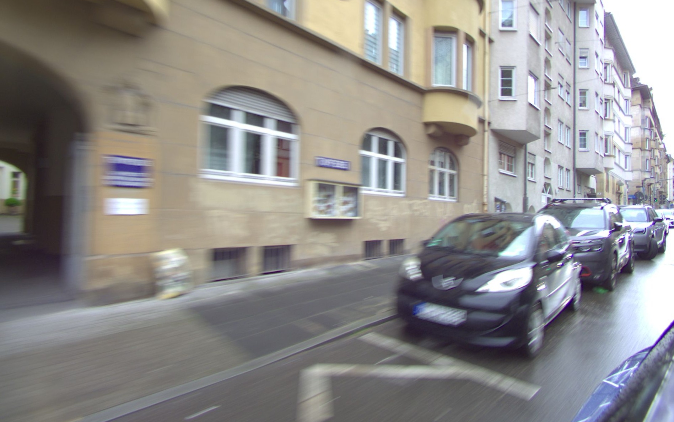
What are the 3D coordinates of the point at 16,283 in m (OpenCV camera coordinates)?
(-4.96, 1.08, 5.39)

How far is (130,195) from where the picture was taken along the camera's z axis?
4.87 m

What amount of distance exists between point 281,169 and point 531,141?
14.9 m

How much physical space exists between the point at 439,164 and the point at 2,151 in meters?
16.1

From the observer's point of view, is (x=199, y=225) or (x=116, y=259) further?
(x=199, y=225)

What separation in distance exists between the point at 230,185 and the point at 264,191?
2.32 ft

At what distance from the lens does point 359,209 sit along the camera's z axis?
8.36 m

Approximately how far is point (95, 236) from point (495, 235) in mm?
5713

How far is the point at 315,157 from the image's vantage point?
24.8 ft

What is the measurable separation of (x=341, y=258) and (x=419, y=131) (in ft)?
15.3

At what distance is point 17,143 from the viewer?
13.3 m

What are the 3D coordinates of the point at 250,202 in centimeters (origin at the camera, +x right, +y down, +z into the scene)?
(-159, -15, 644)

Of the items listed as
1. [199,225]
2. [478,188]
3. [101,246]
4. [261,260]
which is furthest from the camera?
[478,188]

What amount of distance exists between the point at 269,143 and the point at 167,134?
6.50 feet

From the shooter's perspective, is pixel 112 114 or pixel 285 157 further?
pixel 285 157

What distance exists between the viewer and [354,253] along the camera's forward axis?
8.41 meters

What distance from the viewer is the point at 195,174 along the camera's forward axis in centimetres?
570

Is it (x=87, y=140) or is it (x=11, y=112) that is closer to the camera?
(x=87, y=140)

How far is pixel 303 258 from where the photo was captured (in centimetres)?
733

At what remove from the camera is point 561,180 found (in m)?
21.4

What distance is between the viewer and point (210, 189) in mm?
5909

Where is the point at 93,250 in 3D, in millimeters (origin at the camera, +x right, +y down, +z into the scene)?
(-3234, 501, 4643)

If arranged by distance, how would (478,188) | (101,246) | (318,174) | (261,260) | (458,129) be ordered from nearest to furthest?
(101,246)
(261,260)
(318,174)
(458,129)
(478,188)
